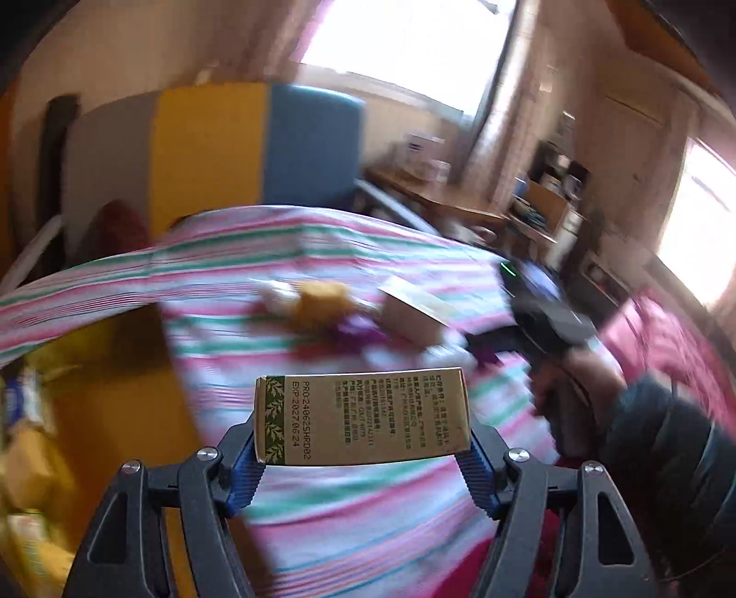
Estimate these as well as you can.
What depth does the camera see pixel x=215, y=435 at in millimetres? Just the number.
209
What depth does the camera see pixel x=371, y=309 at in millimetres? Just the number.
381
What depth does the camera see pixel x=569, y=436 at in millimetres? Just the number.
182
